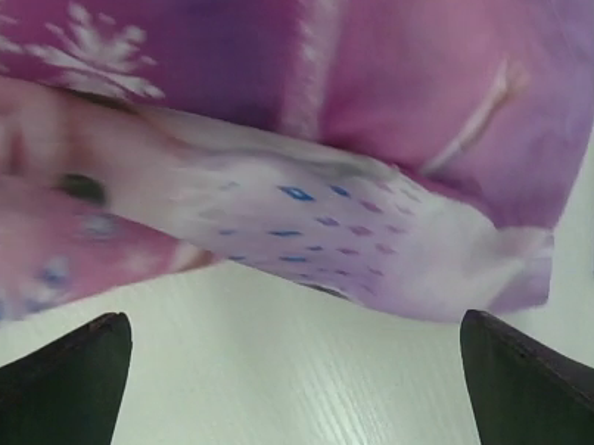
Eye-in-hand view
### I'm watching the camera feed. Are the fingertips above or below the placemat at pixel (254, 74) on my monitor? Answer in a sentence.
In the camera image, the fingertips are below the placemat at pixel (254, 74).

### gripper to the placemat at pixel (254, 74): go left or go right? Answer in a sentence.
To reach the placemat at pixel (254, 74), the hand has to go left.

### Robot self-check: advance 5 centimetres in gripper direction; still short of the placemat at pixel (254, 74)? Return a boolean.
true

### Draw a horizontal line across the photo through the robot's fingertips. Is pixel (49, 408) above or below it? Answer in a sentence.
In the photo, pixel (49, 408) is below the robot's fingertips.

